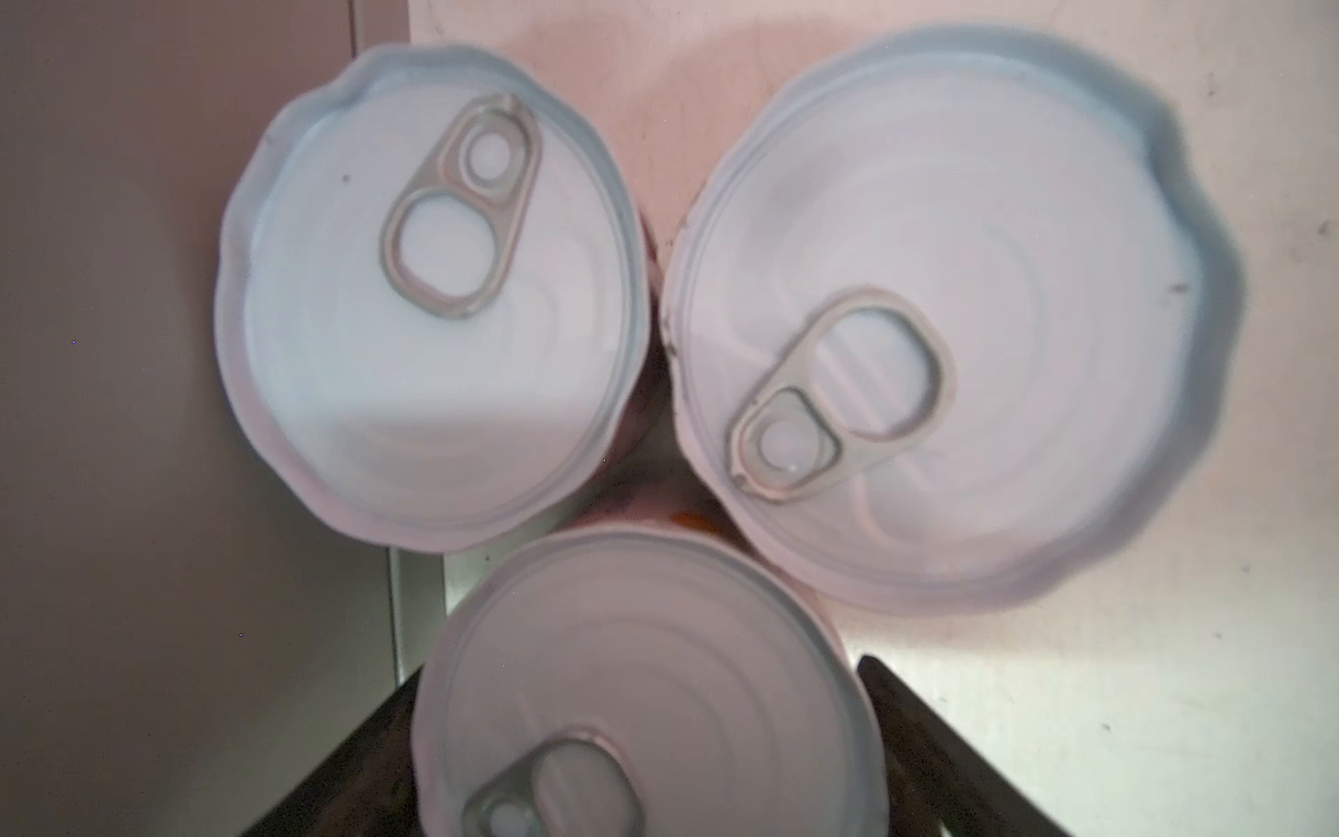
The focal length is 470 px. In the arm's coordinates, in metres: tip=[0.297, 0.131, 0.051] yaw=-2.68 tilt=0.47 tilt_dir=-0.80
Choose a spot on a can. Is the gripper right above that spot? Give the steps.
Can: at (623, 623)
Where the gripper would land: (636, 685)
Error right in the image ~ 0.004 m
Error up in the image ~ 0.025 m
Image right, in the arm's axes = (cos(yaw), sin(yaw)) = (cos(-2.68), sin(-2.68)) = (-0.895, -0.445)
Image up, in the arm's axes = (-sin(yaw), cos(yaw)) = (0.445, -0.895)
Move = error right * image right + error up * image up = 0.004 * (-0.895, -0.445) + 0.025 * (0.445, -0.895) = (0.008, -0.024) m
Target = tip + move = (0.297, 0.131) + (0.008, -0.024) = (0.305, 0.107) m
Length of the move = sqrt(0.008**2 + (-0.024)**2) = 0.025 m
Lined up (within 0.02 m)? 0.025 >= 0.02, so no
